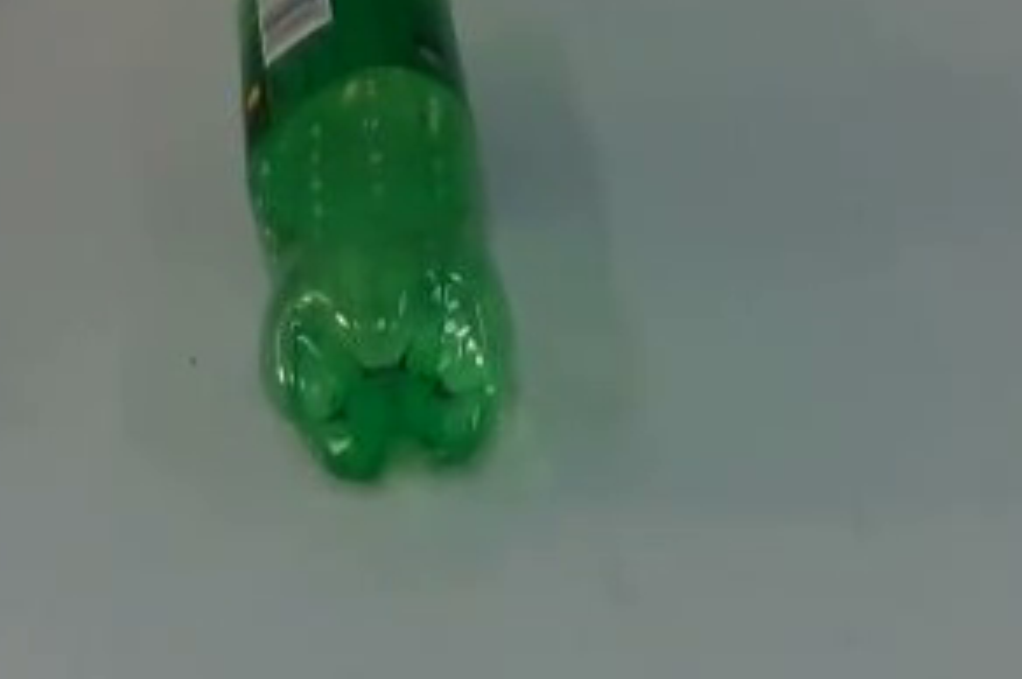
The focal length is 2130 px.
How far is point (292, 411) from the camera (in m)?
0.52
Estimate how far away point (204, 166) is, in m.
0.63
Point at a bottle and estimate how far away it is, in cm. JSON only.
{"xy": [390, 323], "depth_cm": 50.7}
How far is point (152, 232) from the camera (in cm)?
61.1
